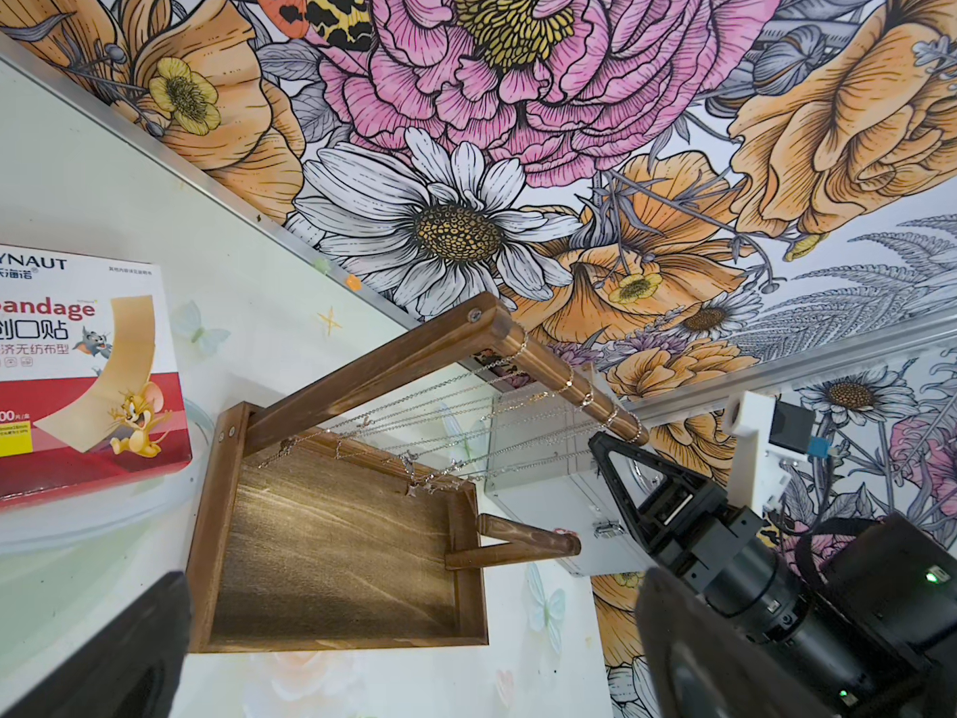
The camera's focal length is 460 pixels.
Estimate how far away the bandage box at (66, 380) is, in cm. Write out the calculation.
Actual size ≈ 13.3 cm
Edges: (59, 252), (73, 493)
Size in the image = √((73 - 59)² + (493 - 252)²) = 241 px
Depth = focal length · actual size / size in the image = 460 · 13.3 / 241 = 25.4 cm
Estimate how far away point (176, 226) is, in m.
0.393
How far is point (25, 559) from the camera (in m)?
0.250
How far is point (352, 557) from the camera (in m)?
0.410
